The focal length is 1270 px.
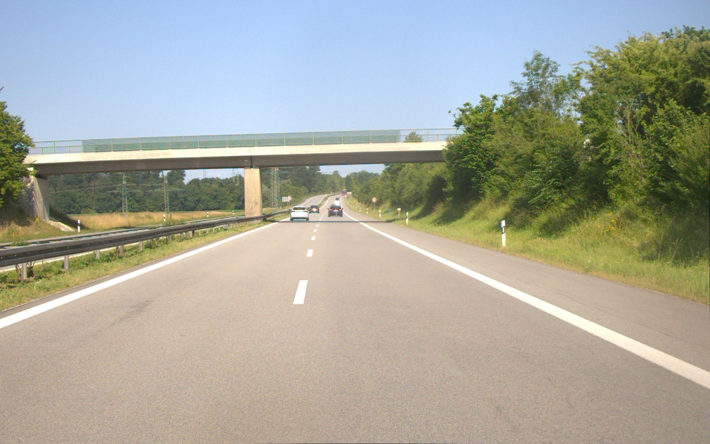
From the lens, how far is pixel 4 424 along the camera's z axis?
8.79 meters

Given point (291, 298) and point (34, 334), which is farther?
point (291, 298)

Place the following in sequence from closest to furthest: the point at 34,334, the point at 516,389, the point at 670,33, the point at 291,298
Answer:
1. the point at 516,389
2. the point at 34,334
3. the point at 291,298
4. the point at 670,33

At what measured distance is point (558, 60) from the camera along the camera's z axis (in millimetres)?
68993

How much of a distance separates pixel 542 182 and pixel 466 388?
47.8 m

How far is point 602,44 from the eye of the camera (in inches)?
2029

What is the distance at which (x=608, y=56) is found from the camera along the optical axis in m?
51.5

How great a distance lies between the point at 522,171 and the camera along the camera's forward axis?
234ft

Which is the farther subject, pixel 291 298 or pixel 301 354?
pixel 291 298

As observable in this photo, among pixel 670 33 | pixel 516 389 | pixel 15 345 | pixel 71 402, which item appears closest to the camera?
pixel 71 402

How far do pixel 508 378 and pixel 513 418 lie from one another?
77.2 inches

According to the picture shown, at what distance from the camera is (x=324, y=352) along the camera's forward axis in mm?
12848

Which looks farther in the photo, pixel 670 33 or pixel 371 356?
pixel 670 33

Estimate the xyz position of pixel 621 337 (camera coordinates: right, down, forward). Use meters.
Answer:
(3.03, 1.35, 14.28)

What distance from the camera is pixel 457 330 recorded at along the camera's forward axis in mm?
15119

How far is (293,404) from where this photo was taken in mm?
9427

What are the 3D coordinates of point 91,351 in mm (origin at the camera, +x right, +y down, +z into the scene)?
(-2657, 1352, 12872)

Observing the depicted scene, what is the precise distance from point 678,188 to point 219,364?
29.9 metres

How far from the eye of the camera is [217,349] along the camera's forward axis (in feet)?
43.4

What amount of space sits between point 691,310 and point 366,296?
5149 mm

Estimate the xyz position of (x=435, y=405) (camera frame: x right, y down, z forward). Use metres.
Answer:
(0.62, 1.40, 9.53)

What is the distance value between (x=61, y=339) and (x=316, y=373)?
4.02 m

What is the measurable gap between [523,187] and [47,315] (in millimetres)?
56549
